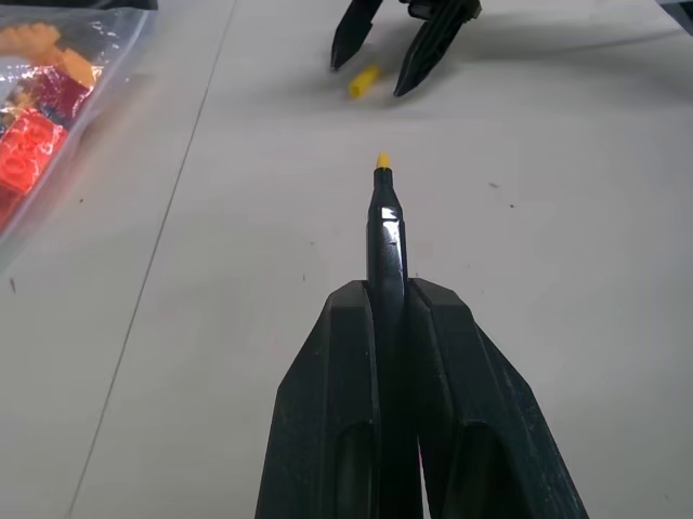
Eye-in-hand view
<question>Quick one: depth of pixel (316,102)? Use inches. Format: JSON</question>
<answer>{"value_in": 13.1}</answer>
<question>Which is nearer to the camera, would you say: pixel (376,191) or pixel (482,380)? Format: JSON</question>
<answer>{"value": "pixel (482,380)"}</answer>
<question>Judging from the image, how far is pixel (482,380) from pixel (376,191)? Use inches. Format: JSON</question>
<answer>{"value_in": 2.3}</answer>
